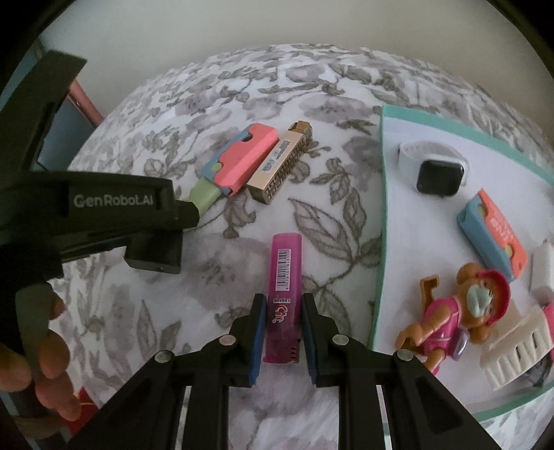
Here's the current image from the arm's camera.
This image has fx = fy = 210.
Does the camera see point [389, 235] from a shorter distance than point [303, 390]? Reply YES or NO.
NO
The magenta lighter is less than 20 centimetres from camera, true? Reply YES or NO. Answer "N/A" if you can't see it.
YES
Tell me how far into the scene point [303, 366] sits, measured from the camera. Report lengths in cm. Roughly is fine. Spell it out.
eleven centimetres
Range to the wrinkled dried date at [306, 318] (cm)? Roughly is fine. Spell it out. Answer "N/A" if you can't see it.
N/A
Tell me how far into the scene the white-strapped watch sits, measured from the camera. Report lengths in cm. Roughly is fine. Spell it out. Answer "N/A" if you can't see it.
eleven centimetres
